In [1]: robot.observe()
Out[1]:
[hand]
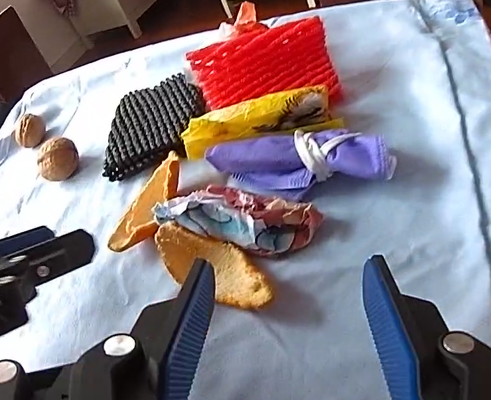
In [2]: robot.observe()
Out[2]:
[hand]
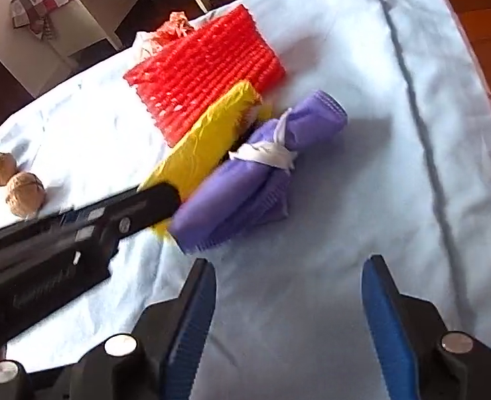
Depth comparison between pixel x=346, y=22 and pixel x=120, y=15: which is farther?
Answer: pixel x=120, y=15
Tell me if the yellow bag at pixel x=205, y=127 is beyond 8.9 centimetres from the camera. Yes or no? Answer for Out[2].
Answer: Yes.
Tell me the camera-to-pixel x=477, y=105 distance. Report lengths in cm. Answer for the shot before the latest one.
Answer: 20.4
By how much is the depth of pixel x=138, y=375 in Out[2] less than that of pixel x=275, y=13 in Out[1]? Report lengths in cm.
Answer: 136.2
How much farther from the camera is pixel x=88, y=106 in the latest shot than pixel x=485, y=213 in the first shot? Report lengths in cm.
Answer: 19.9
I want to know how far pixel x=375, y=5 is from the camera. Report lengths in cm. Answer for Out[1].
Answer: 29.1
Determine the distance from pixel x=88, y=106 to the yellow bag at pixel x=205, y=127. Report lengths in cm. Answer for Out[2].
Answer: 21.0
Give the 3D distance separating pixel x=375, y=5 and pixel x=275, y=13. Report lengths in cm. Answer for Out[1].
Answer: 127.4
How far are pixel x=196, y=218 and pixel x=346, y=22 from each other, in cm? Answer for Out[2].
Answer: 15.6
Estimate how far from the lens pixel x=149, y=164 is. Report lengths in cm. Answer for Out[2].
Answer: 27.0
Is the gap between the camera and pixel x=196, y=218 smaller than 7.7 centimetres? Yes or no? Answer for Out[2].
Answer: No.
